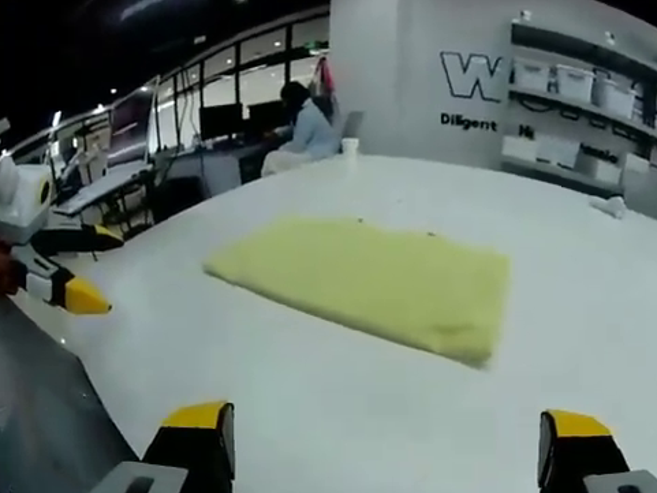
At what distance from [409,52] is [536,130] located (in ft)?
4.571

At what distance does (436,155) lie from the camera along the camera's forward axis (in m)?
2.546

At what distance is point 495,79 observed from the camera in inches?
78.42

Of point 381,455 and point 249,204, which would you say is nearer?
point 381,455

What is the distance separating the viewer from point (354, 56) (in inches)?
92.68

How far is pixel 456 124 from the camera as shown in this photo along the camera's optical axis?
235.2cm

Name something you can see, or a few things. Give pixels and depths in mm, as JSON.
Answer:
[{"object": "paper cup", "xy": [348, 148], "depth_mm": 1071}]

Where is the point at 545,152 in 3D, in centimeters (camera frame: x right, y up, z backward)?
(164.3, 81.0, -171.7)

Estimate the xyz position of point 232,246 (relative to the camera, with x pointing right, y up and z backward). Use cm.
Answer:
(-14.8, 0.3, -43.0)

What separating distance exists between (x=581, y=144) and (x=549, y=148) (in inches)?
21.26

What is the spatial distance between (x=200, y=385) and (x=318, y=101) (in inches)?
107.79

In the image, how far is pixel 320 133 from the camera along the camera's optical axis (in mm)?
2183

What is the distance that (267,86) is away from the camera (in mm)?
3733

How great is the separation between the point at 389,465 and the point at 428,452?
1.03 inches

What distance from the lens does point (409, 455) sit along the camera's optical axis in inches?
5.54

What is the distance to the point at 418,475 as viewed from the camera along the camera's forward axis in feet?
0.414

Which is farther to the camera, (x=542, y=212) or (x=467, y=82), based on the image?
(x=467, y=82)

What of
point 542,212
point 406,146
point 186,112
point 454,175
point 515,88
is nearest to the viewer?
point 542,212
